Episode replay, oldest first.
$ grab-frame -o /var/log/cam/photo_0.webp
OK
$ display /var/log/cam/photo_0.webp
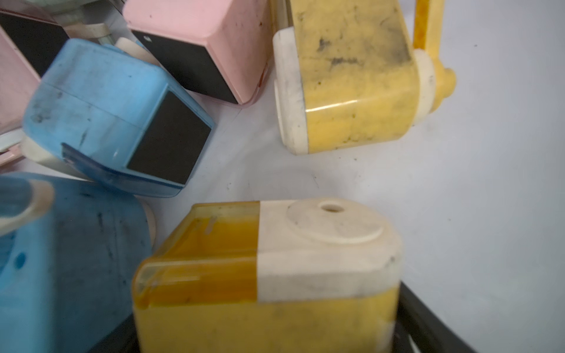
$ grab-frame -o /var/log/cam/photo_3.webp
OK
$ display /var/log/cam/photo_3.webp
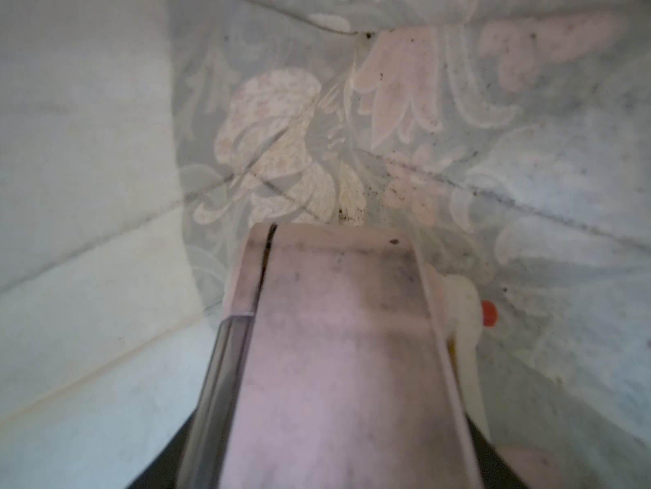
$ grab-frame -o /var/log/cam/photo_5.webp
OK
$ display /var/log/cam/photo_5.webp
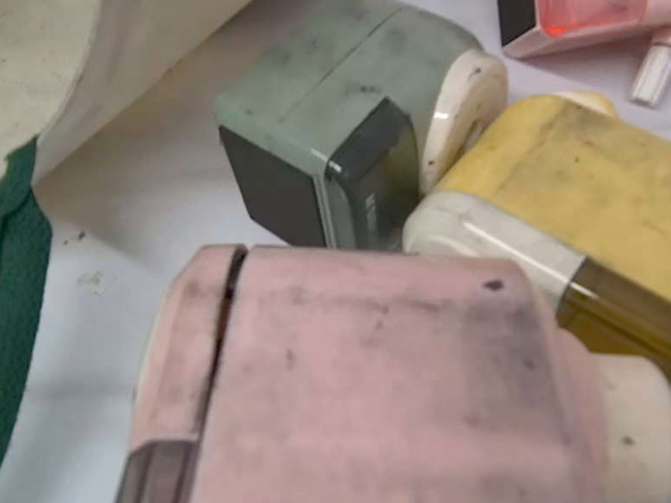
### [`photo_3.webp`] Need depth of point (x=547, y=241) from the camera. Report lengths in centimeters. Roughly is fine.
Roughly 9 cm.

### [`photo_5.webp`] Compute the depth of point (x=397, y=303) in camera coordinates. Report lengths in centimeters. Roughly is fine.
Roughly 8 cm.

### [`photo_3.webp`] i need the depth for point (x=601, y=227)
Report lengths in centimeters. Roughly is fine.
Roughly 8 cm.

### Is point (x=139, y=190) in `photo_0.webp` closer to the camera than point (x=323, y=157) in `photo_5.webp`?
Yep.

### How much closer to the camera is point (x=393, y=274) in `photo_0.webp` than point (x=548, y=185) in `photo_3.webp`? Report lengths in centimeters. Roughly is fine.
3 cm.

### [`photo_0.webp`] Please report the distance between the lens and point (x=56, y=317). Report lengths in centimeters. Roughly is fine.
Roughly 7 cm.

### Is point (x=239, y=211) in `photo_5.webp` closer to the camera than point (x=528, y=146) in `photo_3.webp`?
Nope.

